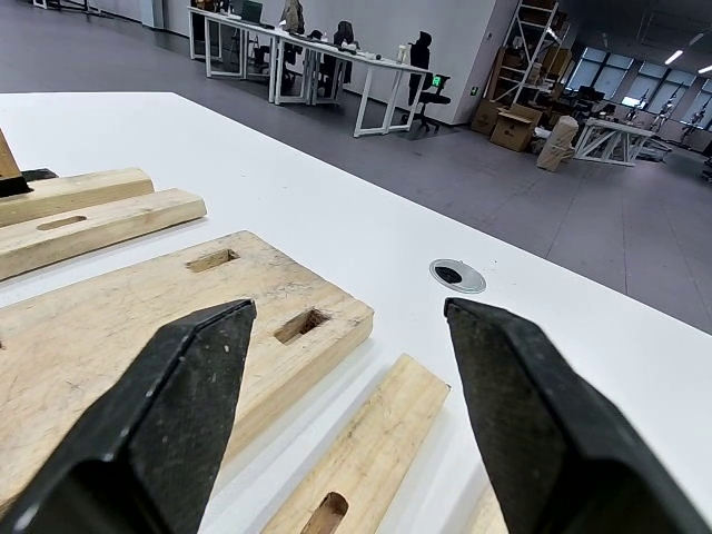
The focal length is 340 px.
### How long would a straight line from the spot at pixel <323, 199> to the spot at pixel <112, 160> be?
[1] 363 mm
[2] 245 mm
2

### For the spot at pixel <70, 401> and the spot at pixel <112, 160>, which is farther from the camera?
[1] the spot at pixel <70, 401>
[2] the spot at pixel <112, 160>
2

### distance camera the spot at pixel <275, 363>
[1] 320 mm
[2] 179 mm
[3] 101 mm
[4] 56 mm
2

